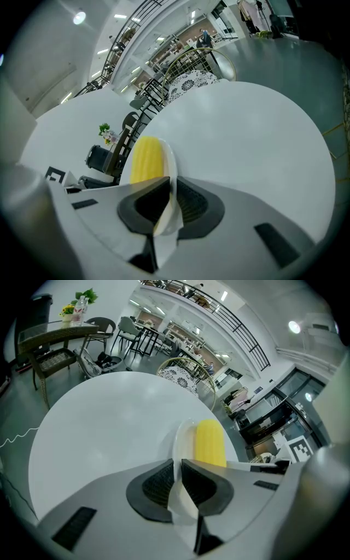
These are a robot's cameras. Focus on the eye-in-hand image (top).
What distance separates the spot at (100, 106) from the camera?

2.12 m

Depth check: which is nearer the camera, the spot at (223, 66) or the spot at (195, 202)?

The spot at (195, 202)

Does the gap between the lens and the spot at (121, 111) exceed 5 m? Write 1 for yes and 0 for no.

0

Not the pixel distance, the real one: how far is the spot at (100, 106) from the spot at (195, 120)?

3.36 m

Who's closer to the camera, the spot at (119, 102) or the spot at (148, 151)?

The spot at (148, 151)

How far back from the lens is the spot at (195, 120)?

0.17 m

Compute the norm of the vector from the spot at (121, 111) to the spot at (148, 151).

3.32 m

